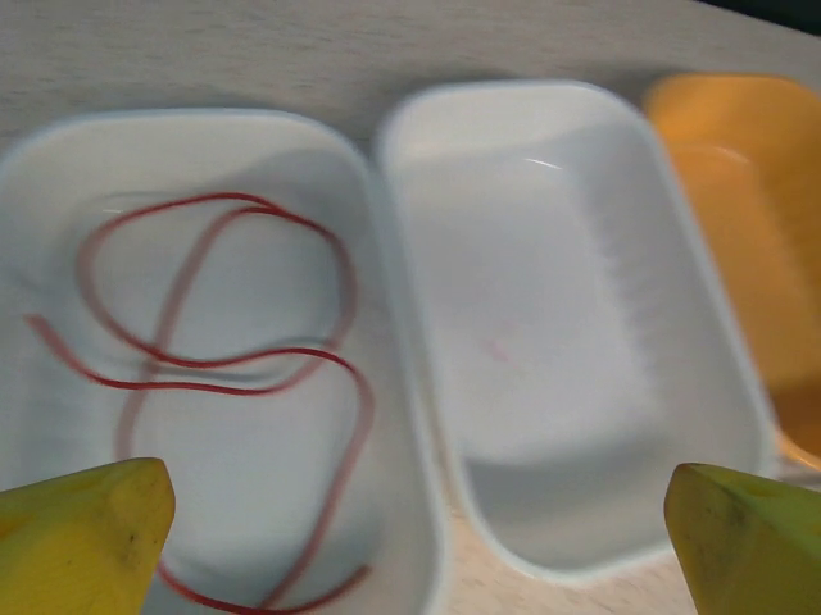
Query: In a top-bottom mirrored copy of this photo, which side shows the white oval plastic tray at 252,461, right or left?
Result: left
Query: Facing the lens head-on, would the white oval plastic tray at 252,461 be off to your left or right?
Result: right
